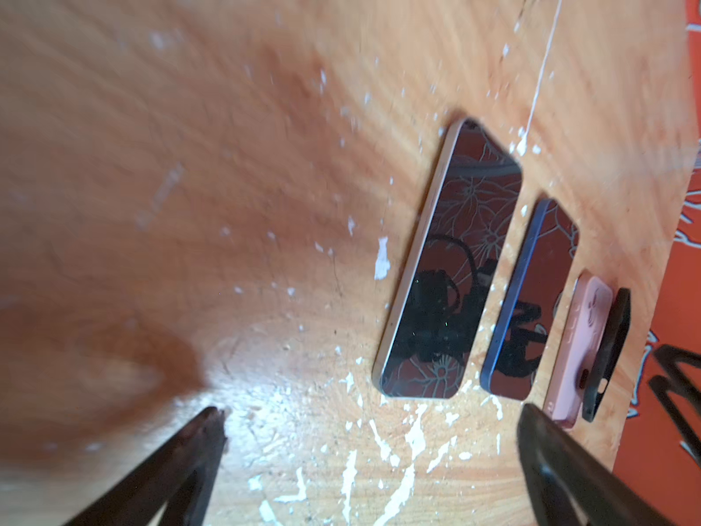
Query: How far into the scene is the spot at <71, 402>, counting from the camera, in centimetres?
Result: 9.1 centimetres.
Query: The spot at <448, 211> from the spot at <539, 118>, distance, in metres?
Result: My estimate is 0.125 metres.
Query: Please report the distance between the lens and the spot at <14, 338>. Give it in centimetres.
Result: Looks like 8.3 centimetres.
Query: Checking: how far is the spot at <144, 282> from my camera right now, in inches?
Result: The spot at <144, 282> sits about 3.8 inches away.
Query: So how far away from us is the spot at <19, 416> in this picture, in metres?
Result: Estimated at 0.086 metres.
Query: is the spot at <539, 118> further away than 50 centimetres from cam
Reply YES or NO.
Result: NO.
